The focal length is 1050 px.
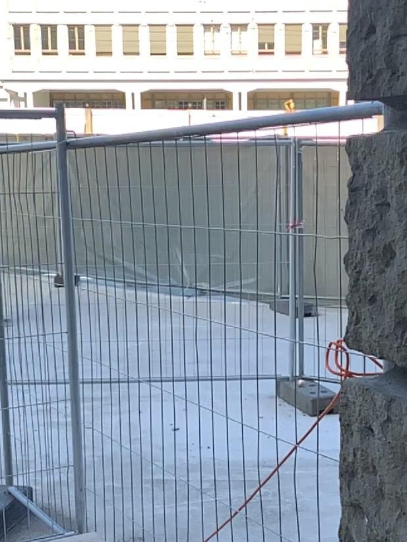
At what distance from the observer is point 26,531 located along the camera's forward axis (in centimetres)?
459

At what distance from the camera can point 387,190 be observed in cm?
199

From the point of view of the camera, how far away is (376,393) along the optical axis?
6.78 ft

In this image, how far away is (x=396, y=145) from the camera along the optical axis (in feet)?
6.32

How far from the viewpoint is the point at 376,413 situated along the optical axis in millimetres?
2047
